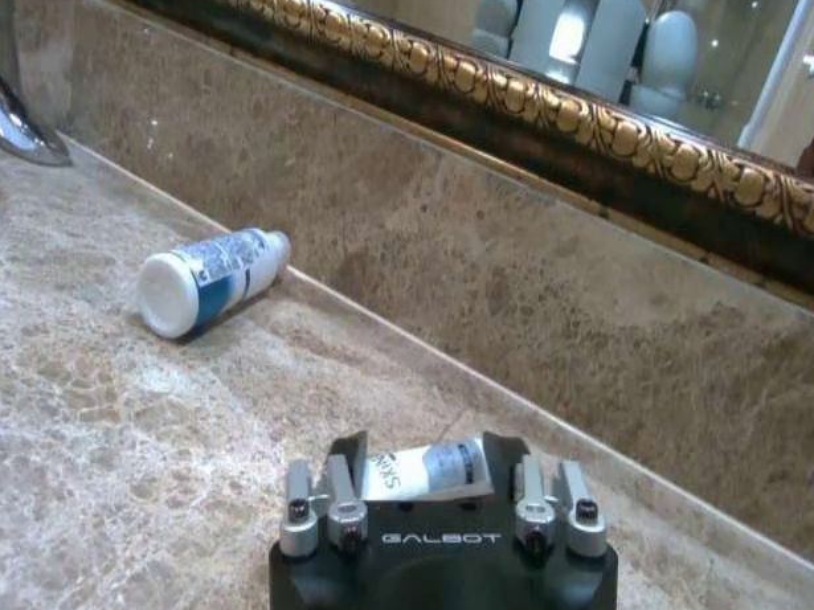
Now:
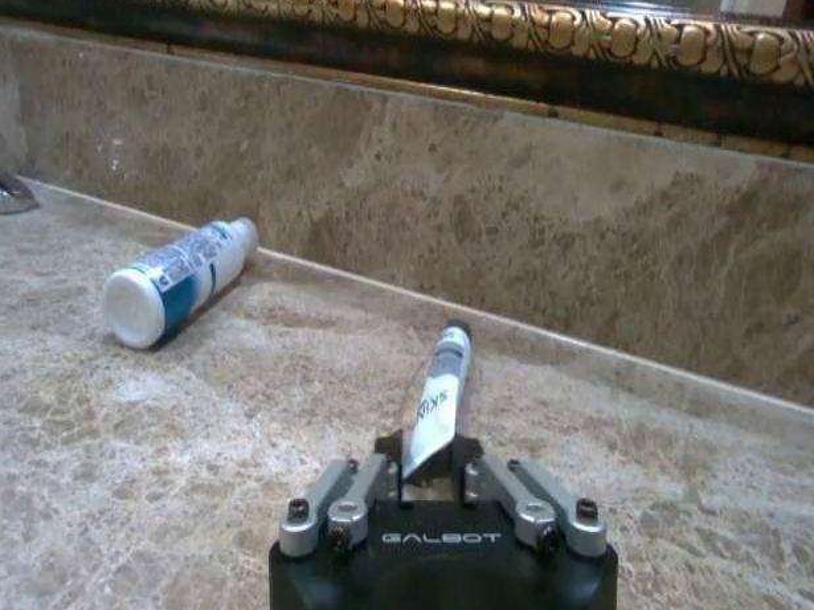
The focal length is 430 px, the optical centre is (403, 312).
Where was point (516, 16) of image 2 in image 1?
[584, 114]
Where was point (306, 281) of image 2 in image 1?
[332, 310]
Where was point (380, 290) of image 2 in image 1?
[405, 339]
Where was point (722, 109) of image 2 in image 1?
[770, 254]
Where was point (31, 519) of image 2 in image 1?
[43, 496]
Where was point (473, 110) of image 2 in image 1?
[525, 189]
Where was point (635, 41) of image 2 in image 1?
[696, 168]
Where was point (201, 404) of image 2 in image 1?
[226, 413]
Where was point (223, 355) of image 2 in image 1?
[248, 366]
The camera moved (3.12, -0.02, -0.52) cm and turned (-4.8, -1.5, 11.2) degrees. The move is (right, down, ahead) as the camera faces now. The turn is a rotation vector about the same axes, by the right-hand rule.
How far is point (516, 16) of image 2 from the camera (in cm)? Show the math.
Same point in image 1: (584, 114)
Lens distortion: small, but non-square pixels can throw off triangulation
Estimated depth: about 28.9 cm
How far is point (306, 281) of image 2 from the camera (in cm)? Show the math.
Same point in image 1: (332, 310)
Lens distortion: small
Without the rotation = (332, 310) rotated by (4.8, 1.5, -11.2) degrees = (341, 287)
Parallax in x = 341 - 306 = 35 px
Pixels from centre = 341 - 403 = -62 px
Depth = (focal length * move right - pixels from centre * move ahead) / parallax = (430 * 3.12 - (-62) * (-0.52)) / 35 = (1341.6 - 32.24) / 35 = 1309.36 / 35 = 37.4 cm
